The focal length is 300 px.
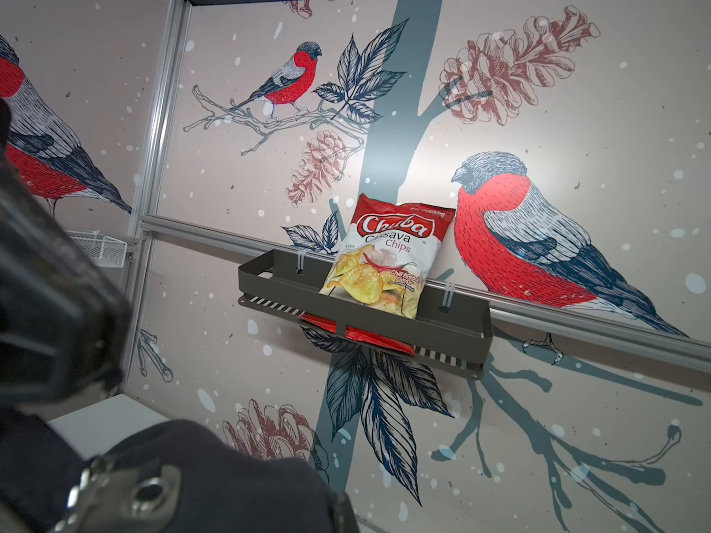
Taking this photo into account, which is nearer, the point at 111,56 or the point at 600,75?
the point at 600,75

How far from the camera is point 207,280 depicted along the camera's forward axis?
2.331 ft

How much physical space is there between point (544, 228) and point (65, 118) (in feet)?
3.048

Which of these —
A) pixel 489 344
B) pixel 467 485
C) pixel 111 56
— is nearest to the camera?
pixel 489 344

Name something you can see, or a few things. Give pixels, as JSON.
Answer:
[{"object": "strap", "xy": [18, 462]}, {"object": "metal buckle", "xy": [133, 494]}]

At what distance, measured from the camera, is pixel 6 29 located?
0.454 metres

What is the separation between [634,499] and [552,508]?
0.115 m

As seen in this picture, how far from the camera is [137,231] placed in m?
0.716

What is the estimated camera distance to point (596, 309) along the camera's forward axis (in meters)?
0.518

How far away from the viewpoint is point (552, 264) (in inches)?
21.06

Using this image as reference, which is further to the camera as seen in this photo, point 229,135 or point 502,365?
point 229,135

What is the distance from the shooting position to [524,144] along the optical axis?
1.793 ft

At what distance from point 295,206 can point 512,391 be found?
53.5cm

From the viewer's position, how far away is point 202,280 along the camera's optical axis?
0.713 metres

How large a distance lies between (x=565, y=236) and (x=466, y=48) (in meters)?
0.363

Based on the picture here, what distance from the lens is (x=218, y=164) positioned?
2.301 feet

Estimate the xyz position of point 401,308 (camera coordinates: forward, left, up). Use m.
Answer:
(0.448, -0.065, -0.057)

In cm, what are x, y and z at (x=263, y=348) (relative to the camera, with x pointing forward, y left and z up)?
(67.6, 21.5, -17.5)
